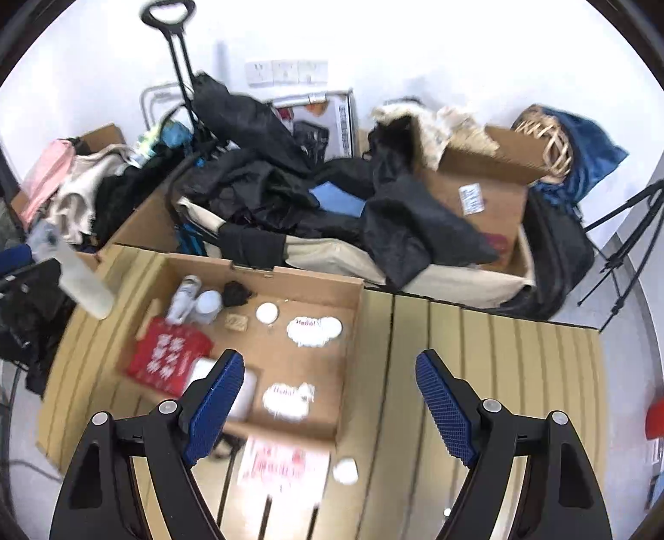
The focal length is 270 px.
Q1. Depth to the pink-and-white printed packet at (x=283, y=467), please. In inches, please. Digits only.
A1. 9.7

Q2. The bench at (x=506, y=377) vs the spot at pixel (x=222, y=397), which is nearer the lens?
A2. spot at pixel (x=222, y=397)

Q3. Tell me if the spot at pixel (x=400, y=395) is nearer to the camera than 29in. Write 1 for yes and 0 for no.
A3. 1

Q4. What is the Euclidean distance between the spot at pixel (x=534, y=404) and the spot at pixel (x=355, y=290) in inches? Digits only.
A4. 13.9

Q5. Work out how far the bench at (x=506, y=377) is from the spot at pixel (x=400, y=395). In inches, please. Digits only.
A5. 7.2

Q6. Work out how far the spot at pixel (x=370, y=474) is from the pink-and-white printed packet at (x=283, y=467). In inches, please. Digits only.
A6. 4.3

